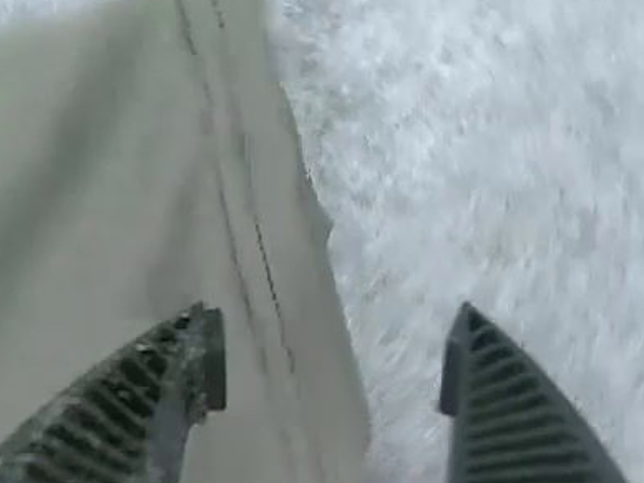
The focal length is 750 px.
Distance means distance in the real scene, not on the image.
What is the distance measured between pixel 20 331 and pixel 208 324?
6.3cm

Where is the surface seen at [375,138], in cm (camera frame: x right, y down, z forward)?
(1.5, -2.9, 21.6)

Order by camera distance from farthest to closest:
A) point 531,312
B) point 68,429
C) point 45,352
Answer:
point 531,312
point 45,352
point 68,429

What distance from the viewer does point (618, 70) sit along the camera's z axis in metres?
0.242

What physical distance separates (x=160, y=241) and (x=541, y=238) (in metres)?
0.128

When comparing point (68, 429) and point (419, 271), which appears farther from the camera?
point (419, 271)

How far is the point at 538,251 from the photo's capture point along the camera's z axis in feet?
0.786

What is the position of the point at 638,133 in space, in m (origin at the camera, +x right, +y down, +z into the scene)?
(0.100, -0.034, 0.248)

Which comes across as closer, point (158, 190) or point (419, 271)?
point (158, 190)

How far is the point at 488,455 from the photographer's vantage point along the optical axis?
3.41 inches

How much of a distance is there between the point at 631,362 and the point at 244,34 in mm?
165

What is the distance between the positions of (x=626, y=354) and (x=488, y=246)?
0.065m

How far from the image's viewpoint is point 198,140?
16.9 cm

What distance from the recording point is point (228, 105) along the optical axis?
0.193m

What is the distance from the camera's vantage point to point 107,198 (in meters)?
0.161

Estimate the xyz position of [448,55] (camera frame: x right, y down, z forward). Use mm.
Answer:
(37, -54, 221)

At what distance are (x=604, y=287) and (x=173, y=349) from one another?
182 millimetres

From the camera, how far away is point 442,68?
22.1 centimetres

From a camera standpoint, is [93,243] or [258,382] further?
[258,382]

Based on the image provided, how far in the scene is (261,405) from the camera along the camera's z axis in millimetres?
211

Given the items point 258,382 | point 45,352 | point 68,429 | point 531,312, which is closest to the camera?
point 68,429

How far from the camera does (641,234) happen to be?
253mm
